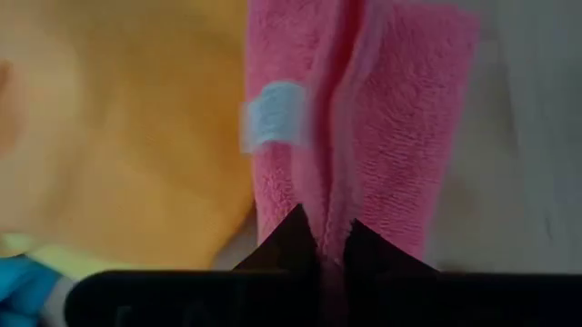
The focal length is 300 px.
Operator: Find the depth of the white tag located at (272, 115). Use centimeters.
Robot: 10.9
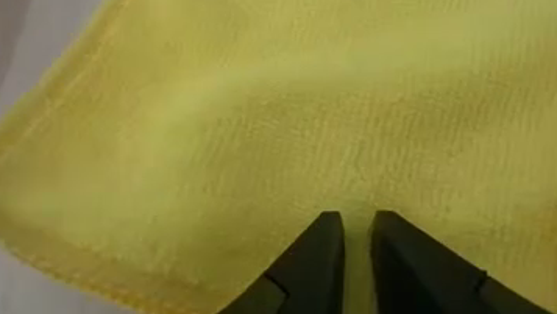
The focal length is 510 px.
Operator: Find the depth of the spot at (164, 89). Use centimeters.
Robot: 13.0
